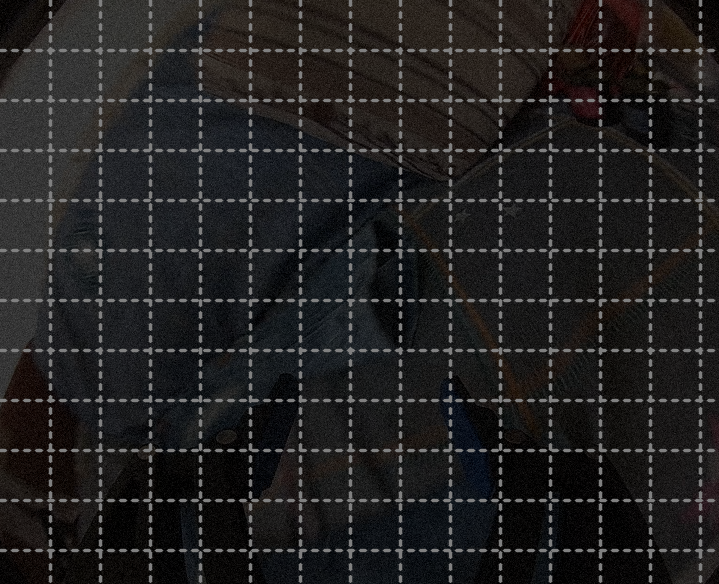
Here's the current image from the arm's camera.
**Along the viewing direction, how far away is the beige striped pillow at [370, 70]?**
The depth of the beige striped pillow at [370, 70] is 18.1 cm.

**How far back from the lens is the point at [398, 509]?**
From the viewpoint of this photo, the point at [398, 509] is 12.8 cm away.

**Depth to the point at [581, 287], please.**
Seen from the camera, the point at [581, 287] lies at a depth of 13.4 cm.

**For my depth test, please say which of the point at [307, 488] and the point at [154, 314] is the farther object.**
Comparing the point at [154, 314] and the point at [307, 488], the more distant object is the point at [154, 314].

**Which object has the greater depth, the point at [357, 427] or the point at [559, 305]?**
From the camera's viewpoint, the farther of the point at [357, 427] and the point at [559, 305] is the point at [357, 427].

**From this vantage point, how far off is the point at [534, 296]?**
From the lens, the point at [534, 296] is about 15.4 cm away.

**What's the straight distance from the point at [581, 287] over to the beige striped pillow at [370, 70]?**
A string stretched from the point at [581, 287] to the beige striped pillow at [370, 70] would measure 21.5 cm.

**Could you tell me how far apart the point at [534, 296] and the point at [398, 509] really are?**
distance from the point at [534, 296] to the point at [398, 509] is roughly 14.9 cm

